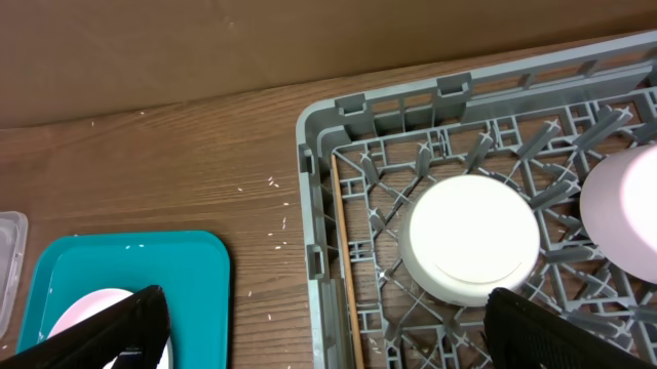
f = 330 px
Question: Which side, right or left, should the arm veer to deliberately nudge the upturned bowl @ (472, 241)?
Answer: Right

Question: Scanning sideways across the image, starting from which edge, right or left, would the upturned bowl @ (472, 241) turn up sooner?
Answer: Right

